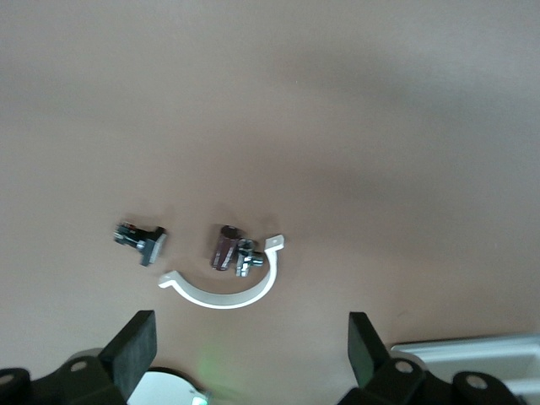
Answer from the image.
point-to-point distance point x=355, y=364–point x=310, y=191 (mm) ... 314
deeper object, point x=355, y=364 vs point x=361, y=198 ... point x=361, y=198
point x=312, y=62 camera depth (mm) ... 356
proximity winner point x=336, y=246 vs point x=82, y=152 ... point x=82, y=152
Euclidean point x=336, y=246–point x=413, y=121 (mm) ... 202
